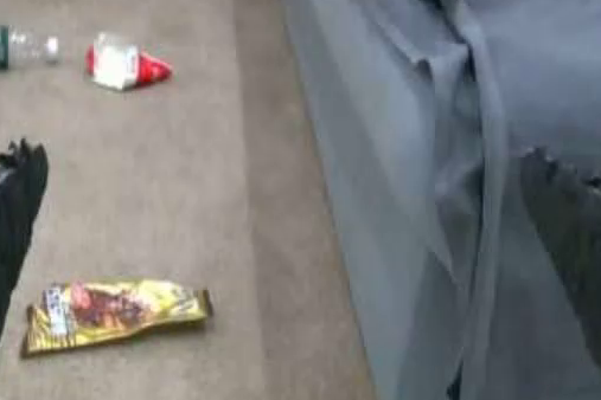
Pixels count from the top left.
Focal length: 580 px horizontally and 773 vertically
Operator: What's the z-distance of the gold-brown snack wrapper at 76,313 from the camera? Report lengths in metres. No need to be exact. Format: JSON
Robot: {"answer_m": 0.64}
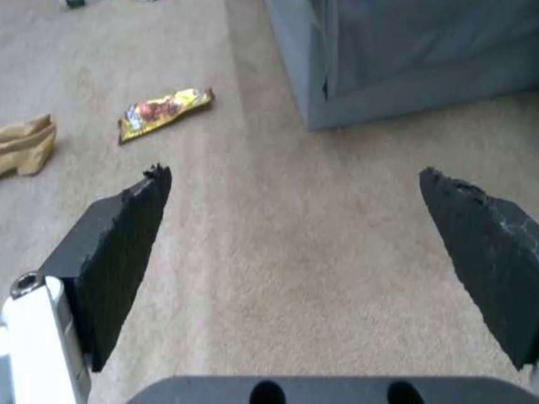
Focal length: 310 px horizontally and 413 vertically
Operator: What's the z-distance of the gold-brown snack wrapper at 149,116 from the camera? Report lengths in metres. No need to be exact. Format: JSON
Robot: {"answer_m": 0.64}
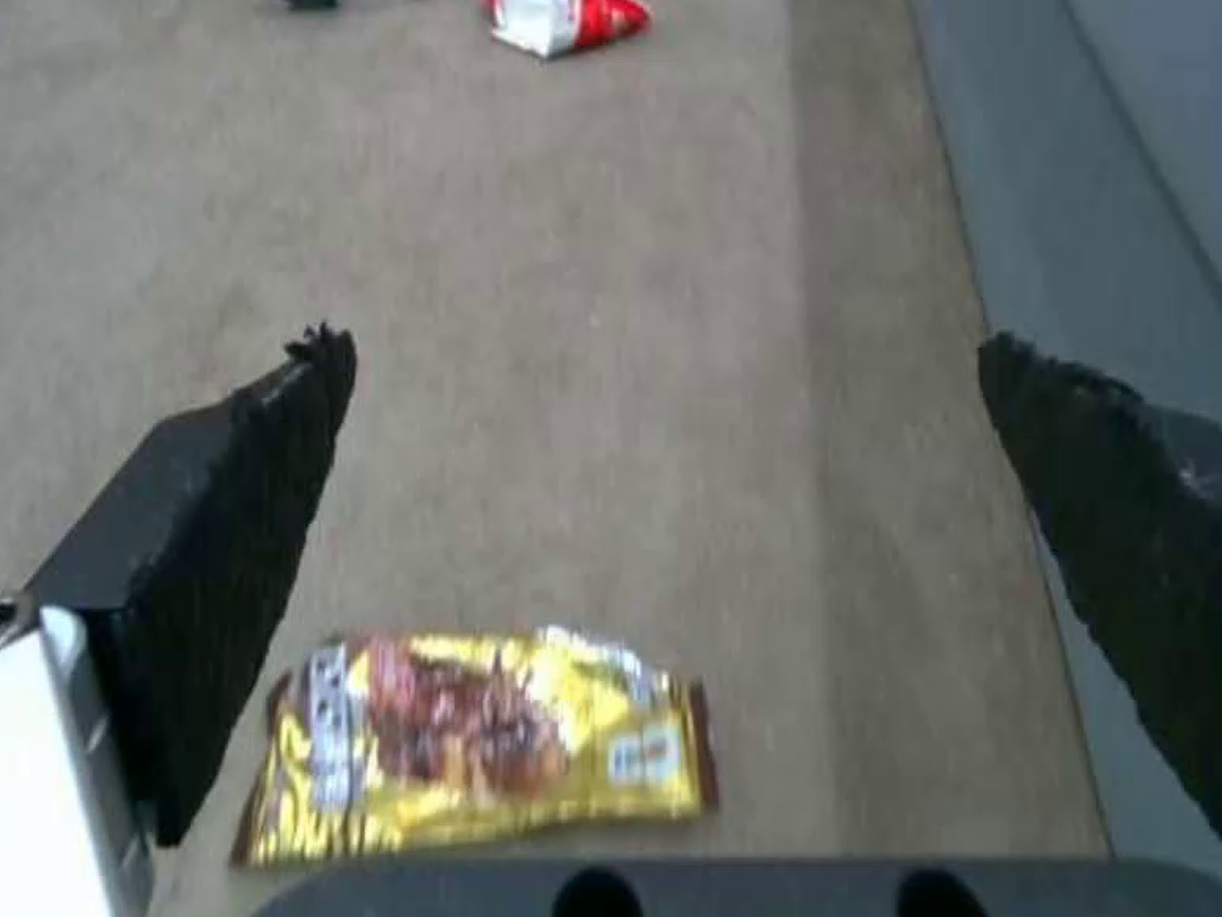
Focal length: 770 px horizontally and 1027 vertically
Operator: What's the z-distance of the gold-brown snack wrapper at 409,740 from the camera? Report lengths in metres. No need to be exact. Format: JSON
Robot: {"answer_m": 0.34}
